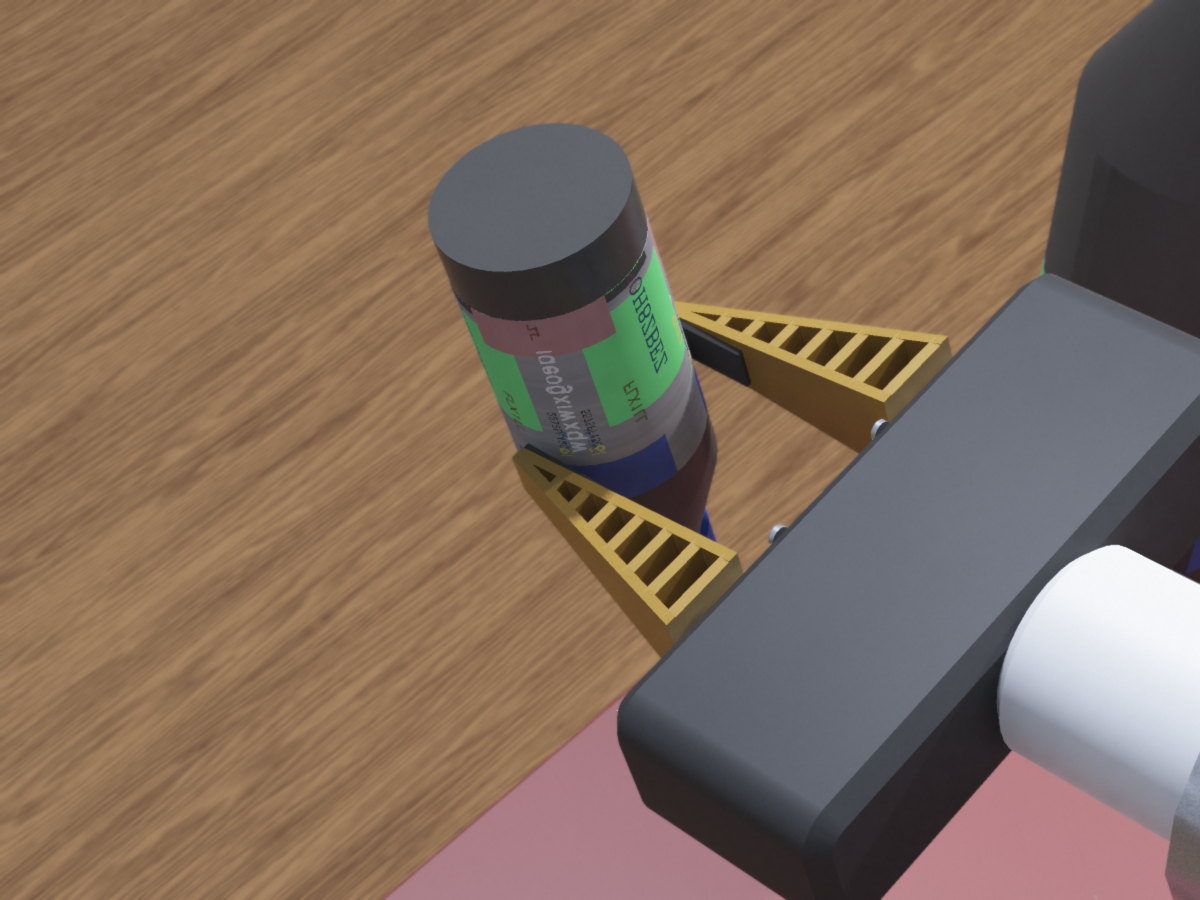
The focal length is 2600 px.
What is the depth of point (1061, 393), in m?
0.544
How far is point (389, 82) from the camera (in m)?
2.250
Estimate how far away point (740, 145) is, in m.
2.201
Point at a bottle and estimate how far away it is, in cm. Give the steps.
Position in the image: (577, 314)
Opposite edges: (488, 377), (677, 315)
Size in the image = √((677 − 488)² + (377 − 315)²) = 199 px
Physical size ≈ 4.4 cm
Depth = focal length × physical size ÷ size in the image = 2600 × 4.4 ÷ 199 = 57.5 cm
